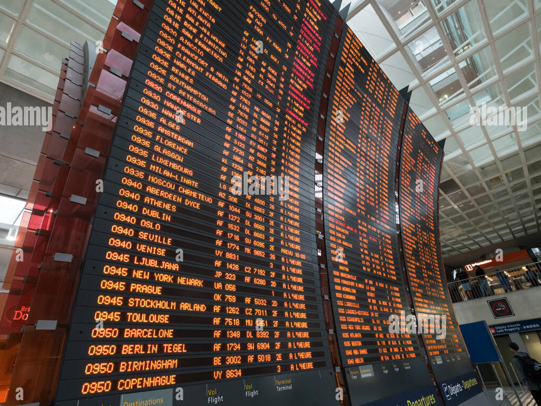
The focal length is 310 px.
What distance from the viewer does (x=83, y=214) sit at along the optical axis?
235 cm

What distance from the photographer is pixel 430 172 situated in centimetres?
956

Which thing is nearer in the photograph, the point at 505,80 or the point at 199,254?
the point at 199,254

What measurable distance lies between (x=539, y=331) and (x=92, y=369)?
24.0 metres

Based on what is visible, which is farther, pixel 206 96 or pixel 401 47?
pixel 401 47

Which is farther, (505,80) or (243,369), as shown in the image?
(505,80)

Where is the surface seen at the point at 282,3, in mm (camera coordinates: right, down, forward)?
(165, -2969, 4742)

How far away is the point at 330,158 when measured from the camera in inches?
210

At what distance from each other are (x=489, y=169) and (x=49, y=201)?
20250 mm

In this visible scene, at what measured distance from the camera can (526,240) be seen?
29.0 metres

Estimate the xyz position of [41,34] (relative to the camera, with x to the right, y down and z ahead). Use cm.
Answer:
(-558, -409, 750)

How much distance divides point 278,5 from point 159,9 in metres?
2.15

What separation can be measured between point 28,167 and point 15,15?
380 centimetres

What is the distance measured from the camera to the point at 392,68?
1157cm

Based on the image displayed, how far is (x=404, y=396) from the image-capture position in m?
4.58

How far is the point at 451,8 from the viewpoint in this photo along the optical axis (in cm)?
965

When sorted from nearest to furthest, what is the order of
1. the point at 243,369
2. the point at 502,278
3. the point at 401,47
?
1. the point at 243,369
2. the point at 401,47
3. the point at 502,278

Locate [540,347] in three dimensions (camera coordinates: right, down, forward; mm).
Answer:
(15203, 8179, 17933)

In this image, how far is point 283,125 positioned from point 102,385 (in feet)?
12.0

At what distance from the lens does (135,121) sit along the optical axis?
2.81 m

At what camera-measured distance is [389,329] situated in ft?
17.3

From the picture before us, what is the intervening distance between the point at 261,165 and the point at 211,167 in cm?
84

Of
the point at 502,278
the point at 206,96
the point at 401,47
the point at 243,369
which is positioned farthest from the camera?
the point at 502,278
